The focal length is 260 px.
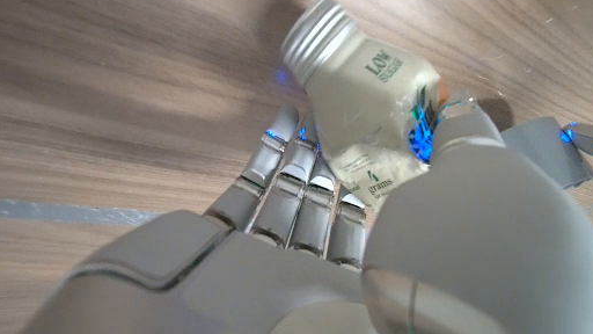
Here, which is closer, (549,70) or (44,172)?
(44,172)

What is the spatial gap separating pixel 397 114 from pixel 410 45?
0.11m

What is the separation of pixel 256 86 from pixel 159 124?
0.07 meters

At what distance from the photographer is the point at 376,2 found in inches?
6.26

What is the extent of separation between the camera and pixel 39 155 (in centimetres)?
16.9

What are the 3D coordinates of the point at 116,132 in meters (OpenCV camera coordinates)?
(-0.114, -0.019, 0.171)

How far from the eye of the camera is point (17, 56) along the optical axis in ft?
0.45

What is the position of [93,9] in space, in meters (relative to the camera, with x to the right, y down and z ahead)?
(-0.096, -0.068, 0.133)

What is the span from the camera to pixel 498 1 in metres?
0.17

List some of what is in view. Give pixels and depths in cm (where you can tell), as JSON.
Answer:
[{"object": "silver cap", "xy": [321, 34]}, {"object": "bottle", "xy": [376, 104], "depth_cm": 9.8}]

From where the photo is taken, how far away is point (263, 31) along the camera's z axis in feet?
0.51

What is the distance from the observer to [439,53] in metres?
0.19

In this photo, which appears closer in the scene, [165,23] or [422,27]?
[165,23]

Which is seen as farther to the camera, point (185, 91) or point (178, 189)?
point (178, 189)

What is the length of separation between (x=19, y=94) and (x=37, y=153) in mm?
37

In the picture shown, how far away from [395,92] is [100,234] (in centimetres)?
25.0

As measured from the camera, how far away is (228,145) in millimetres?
195

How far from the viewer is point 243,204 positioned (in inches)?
3.89
